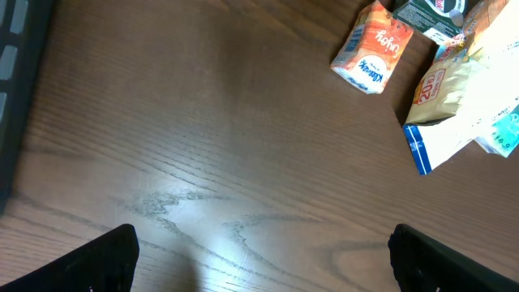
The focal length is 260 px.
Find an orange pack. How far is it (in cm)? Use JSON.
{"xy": [365, 62], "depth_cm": 24.6}
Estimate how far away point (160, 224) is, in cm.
27.6
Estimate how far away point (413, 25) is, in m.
0.257
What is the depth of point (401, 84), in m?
0.293
